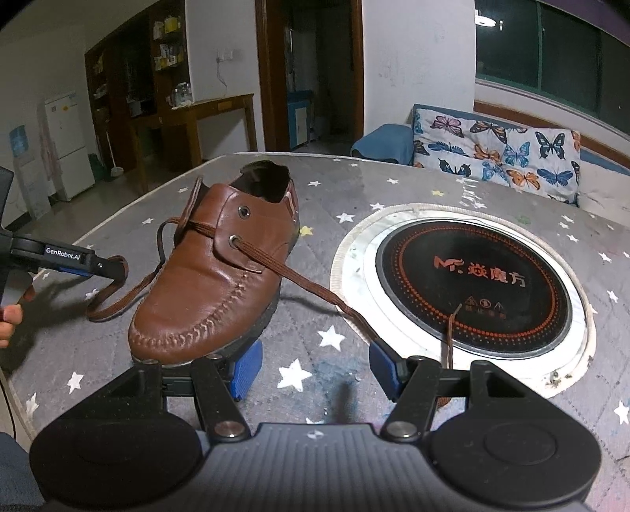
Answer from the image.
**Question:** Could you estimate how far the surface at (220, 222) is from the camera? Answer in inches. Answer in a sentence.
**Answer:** The depth of the surface at (220, 222) is 8.7 in.

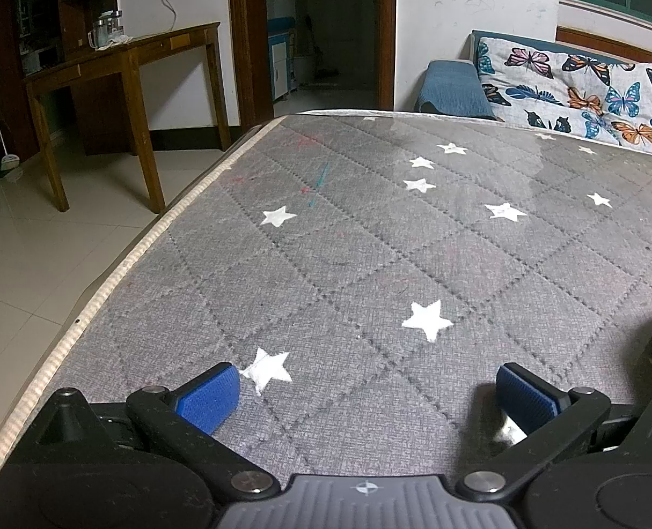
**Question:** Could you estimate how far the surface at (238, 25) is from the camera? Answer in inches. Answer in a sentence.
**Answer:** The depth of the surface at (238, 25) is 71.7 in.

